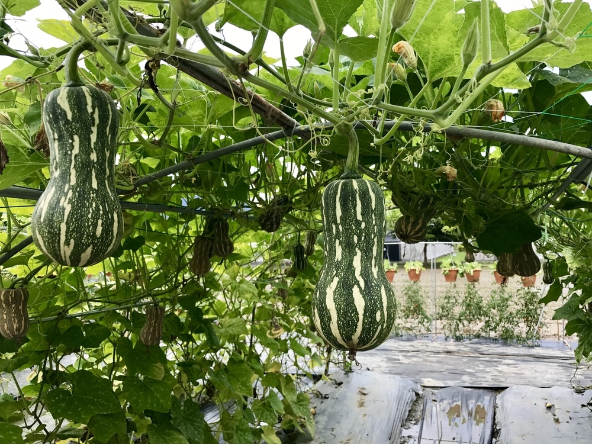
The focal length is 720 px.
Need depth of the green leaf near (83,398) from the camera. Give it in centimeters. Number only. 162.2
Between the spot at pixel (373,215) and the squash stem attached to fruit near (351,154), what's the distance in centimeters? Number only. 11.7
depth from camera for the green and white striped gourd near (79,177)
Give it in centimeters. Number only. 99.9
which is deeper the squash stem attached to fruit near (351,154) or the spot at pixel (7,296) spot at pixel (7,296)
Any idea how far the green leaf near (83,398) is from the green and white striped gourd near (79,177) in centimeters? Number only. 79.3
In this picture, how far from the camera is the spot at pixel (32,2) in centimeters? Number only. 117.5
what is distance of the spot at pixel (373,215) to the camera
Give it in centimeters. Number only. 114.8
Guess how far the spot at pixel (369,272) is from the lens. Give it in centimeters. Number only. 114.1
